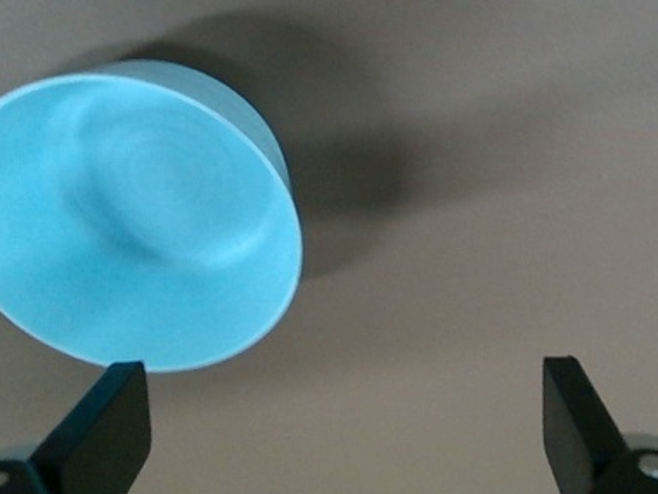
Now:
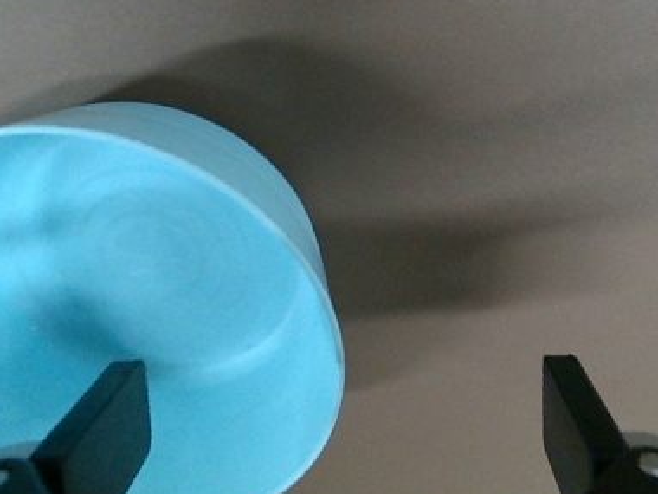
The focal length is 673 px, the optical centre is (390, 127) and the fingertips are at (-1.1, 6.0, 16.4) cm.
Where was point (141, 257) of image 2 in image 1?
[155, 176]
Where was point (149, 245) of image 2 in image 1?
[162, 166]
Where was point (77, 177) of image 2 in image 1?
[108, 114]
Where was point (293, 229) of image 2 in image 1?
[270, 154]
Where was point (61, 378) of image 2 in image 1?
[99, 269]
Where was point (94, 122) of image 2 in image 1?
[121, 72]
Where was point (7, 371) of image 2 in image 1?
[62, 263]
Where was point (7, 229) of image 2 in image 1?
[58, 155]
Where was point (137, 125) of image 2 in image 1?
[155, 75]
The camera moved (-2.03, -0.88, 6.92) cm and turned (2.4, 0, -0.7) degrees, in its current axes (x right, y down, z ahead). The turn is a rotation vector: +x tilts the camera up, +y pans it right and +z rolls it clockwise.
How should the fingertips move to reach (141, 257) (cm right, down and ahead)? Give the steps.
In image 1: (155, 176)
Lens distortion: small
Corrected for the turn = (155, 176) rotated by (-2.4, 0, 0.7) degrees = (153, 202)
Disparity in y = 202 − 257 = -55 px
Pixels from centre = 202 − 127 = 75 px
Depth = (focal length × move down − pixels from centre × move ahead) ÷ disparity = (673 × (-0.88) − 75 × 6.92) ÷ (-55) = (-592.24 − 519) ÷ (-55) = -1111.24 ÷ (-55) = 20.2 cm
Right of the camera = (x − centre x) × depth ÷ focal length = (141 − 390) × 20.2 ÷ 673 = -7.5 cm
Down from the camera = (y − centre y) × depth ÷ focal length = (257 − 127) × 20.2 ÷ 673 = 3.9 cm
Offset = (right, down, depth) − fingertips = (-7.5, 3.9, 20.2) − (-1.1, 6.0, 16.4) = (-6.4, -2.1, 3.8) cm
Is that point where the fingertips would close? no
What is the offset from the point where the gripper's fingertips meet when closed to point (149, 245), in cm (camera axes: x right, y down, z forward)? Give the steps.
In image 1: (162, 166)
Lens distortion: small
Corrected for the turn = (162, 166) rotated by (-2.4, 0, 0.7) degrees = (161, 192)
Disparity in y = 192 − 245 = -53 px
Pixels from centre = 192 − 127 = 65 px
Depth = (focal length × move down − pixels from centre × move ahead) ÷ disparity = (673 × (-0.88) − 65 × 6.92) ÷ (-53) = (-592.24 − 449.8) ÷ (-53) = -1042.04 ÷ (-53) = 19.7 cm
Right of the camera = (x − centre x) × depth ÷ focal length = (149 − 390) × 19.7 ÷ 673 = -7.1 cm
Down from the camera = (y − centre y) × depth ÷ focal length = (245 − 127) × 19.7 ÷ 673 = 3.5 cm
Offset = (right, down, depth) − fingertips = (-7.1, 3.5, 19.7) − (-1.1, 6.0, 16.4) = (-6.0, -2.5, 3.3) cm
Is that point where the fingertips would close? no
